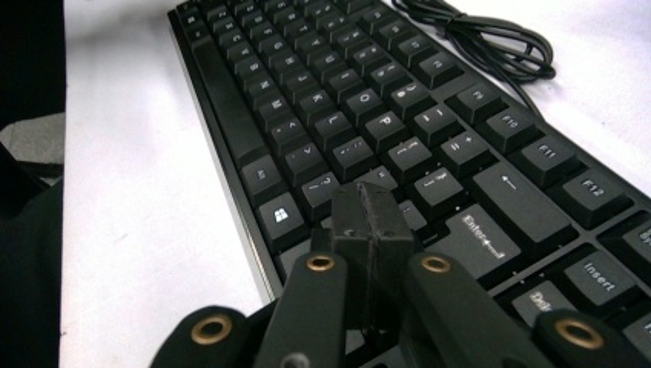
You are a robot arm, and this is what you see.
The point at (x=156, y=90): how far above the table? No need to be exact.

0 centimetres

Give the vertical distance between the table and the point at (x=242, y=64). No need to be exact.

2 centimetres

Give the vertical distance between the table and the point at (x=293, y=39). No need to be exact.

2 centimetres

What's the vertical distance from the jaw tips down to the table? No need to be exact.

3 centimetres

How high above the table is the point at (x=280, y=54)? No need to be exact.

2 centimetres

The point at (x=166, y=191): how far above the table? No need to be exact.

0 centimetres

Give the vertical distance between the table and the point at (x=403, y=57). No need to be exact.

2 centimetres

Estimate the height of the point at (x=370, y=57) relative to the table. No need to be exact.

2 centimetres

